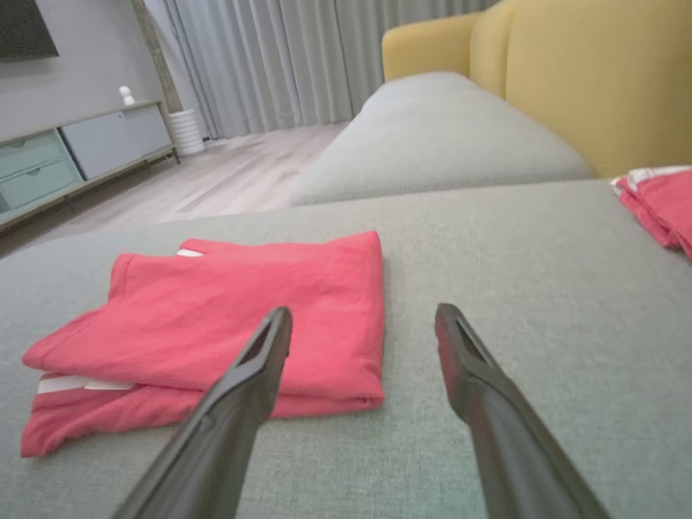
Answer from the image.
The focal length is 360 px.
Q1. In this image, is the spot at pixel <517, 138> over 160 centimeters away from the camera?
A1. no

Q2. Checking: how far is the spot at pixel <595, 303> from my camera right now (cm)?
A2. Its depth is about 21.9 centimeters.

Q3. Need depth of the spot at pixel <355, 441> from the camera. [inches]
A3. Its depth is about 6.8 inches.

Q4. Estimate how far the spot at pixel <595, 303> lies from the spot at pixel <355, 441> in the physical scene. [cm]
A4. Estimated: 17.4 centimeters.

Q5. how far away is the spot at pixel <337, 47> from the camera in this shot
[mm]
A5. Its depth is about 3284 millimeters.

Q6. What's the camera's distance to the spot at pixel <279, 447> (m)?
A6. Looks like 0.177 meters.

